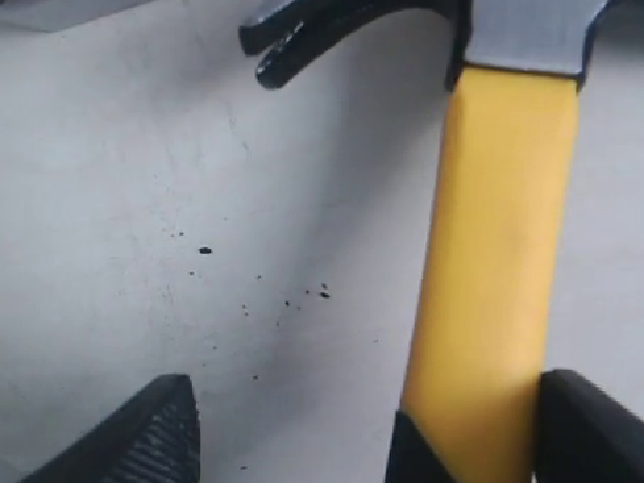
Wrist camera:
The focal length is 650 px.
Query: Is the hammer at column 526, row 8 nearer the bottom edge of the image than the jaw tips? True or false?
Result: false
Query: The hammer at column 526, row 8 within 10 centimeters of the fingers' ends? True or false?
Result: true
